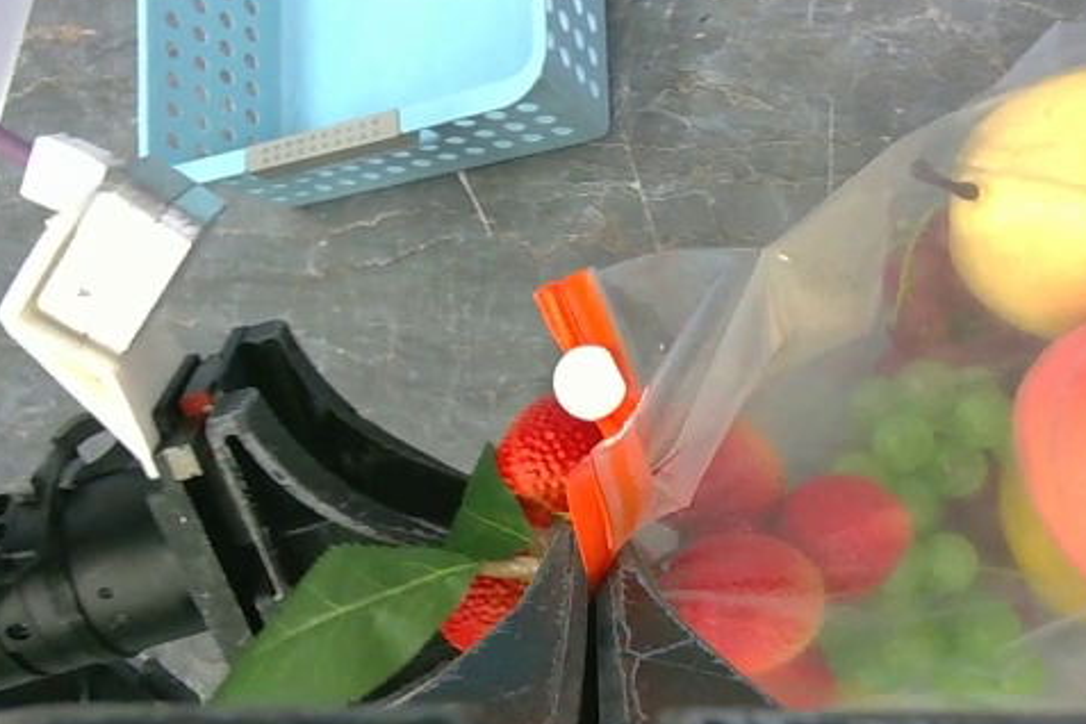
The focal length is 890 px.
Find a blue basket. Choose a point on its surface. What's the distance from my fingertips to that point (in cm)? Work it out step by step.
Where the fingertips would meet: at (594, 542), depth ≈ 14.9 cm
Blue basket: at (344, 42), depth ≈ 45.9 cm
Forward = object depth - fingertip depth = 45.9 - 14.9 = 31.0 cm
Right of the fingertips ≈ -13.3 cm
Down from the fingertips ≈ -22.5 cm
Total distance = √(forward² + right² + down²) = √(31.0² + (-13.3)² + (-22.5)²) = 40.5 cm
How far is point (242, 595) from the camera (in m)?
0.244
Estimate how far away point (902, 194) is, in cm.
34.2
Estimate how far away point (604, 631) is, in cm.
10.1
